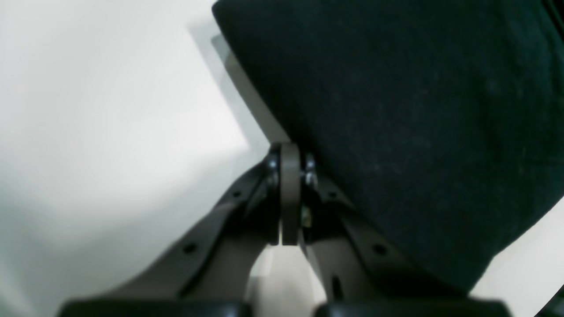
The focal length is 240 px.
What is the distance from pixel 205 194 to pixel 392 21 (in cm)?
13.1

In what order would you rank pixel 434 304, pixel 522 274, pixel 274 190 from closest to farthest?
pixel 434 304, pixel 274 190, pixel 522 274

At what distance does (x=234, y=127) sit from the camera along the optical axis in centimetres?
11.8

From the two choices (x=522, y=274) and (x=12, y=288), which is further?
(x=522, y=274)

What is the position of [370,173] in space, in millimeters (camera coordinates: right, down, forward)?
(44, 6, 125)

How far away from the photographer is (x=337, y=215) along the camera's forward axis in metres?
0.076

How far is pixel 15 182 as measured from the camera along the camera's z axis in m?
0.104

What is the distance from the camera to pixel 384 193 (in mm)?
126

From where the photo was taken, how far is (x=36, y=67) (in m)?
0.104

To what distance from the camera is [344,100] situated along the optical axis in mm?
121

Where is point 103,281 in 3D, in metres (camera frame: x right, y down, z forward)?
(-0.086, 0.056, 0.110)

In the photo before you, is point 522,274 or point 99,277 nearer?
point 99,277

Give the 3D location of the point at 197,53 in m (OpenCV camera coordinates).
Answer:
(-0.043, -0.052, 0.115)

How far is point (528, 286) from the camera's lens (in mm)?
171

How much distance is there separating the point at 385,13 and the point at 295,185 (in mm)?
103

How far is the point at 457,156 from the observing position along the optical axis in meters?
0.140

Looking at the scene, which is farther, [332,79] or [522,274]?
[522,274]

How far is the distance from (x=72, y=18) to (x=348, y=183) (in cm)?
15.0

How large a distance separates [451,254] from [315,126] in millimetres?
105

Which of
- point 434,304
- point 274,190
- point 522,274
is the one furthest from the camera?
point 522,274

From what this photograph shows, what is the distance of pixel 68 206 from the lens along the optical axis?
10.8 centimetres

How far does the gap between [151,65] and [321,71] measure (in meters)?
0.081

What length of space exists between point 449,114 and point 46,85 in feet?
0.670
